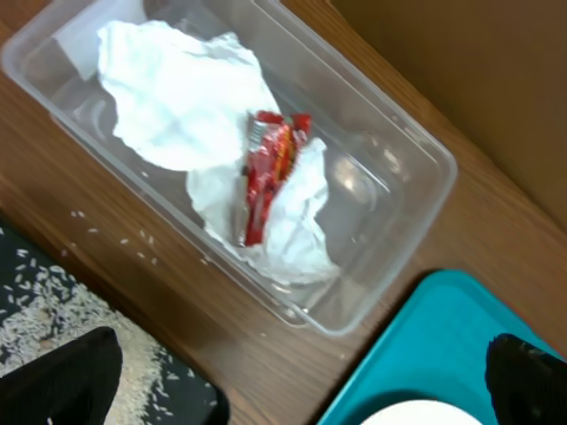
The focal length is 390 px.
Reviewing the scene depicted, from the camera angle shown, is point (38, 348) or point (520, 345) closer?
point (520, 345)

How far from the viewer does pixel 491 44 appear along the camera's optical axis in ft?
1.14

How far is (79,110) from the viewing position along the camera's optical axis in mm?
366

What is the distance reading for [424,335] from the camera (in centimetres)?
38.9

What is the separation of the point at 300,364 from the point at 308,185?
170mm

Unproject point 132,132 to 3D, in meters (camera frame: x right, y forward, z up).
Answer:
(-0.139, 0.363, 0.074)

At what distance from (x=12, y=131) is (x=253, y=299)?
268 millimetres

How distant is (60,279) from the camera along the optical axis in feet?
1.11

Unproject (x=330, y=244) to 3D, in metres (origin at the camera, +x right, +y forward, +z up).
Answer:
(0.048, 0.387, -0.033)

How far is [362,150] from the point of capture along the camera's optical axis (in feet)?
1.32

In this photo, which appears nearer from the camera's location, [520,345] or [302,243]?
[520,345]

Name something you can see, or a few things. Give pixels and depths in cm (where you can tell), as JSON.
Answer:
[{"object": "red wrapper", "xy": [267, 177], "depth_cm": 35.1}, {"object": "clear tub", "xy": [401, 154]}]

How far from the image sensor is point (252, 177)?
0.35 meters

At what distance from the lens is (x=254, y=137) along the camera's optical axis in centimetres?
36.9

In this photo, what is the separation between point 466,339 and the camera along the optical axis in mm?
396

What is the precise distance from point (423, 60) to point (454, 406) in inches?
14.43

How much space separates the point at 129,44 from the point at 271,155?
156 mm

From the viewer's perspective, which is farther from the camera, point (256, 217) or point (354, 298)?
point (354, 298)
